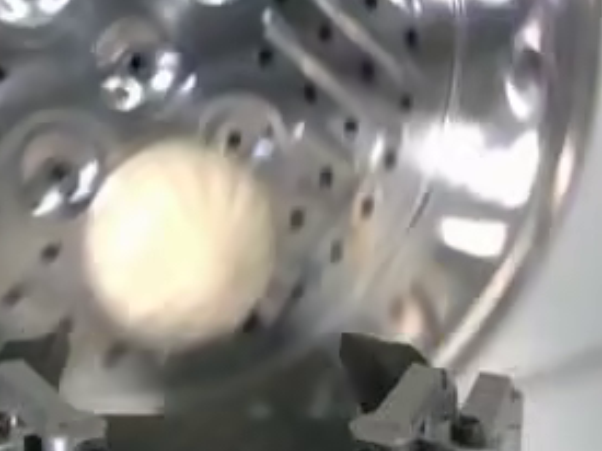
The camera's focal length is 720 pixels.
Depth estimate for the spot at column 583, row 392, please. 62.2 cm
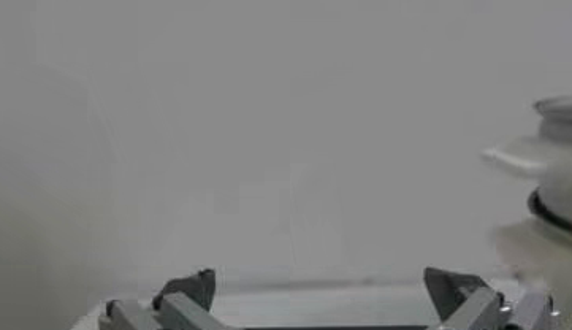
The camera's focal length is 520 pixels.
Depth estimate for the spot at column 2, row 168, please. 62.1 cm
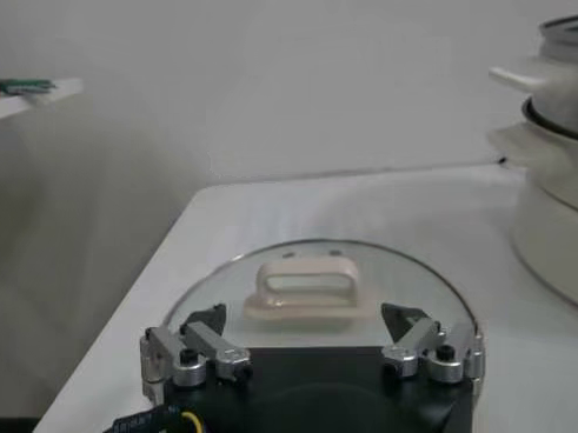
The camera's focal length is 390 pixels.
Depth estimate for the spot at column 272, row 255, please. 45.6 cm
